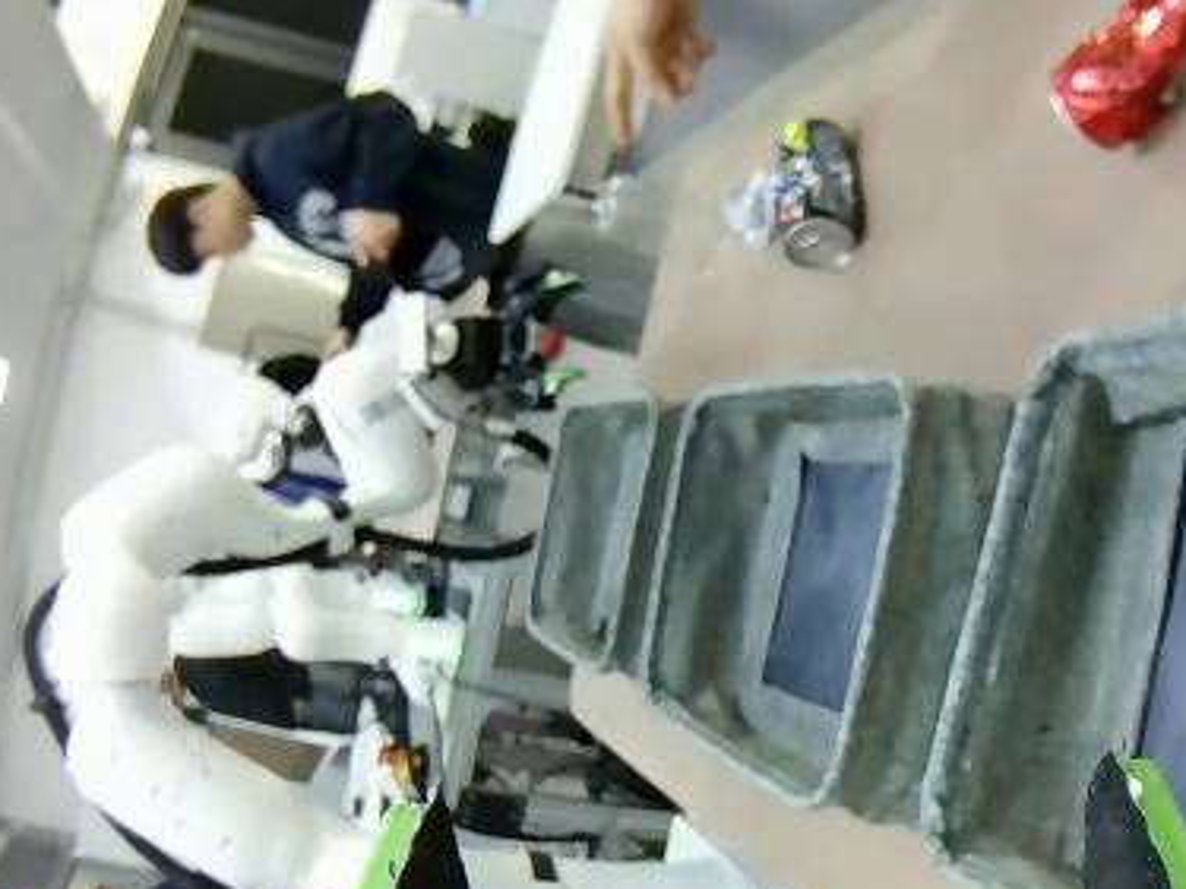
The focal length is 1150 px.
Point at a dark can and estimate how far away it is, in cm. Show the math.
Position in the image: (817, 216)
Opposite edges: (776, 196), (858, 196)
Size in pixels = 858 - 776 = 82 px
Real size ≈ 6.0 cm
Distance = focal length * real size / size in pixels = 1150 * 6.0 / 82 = 84.1 cm
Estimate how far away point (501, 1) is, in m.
4.511
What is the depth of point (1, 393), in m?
4.251
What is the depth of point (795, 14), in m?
3.226
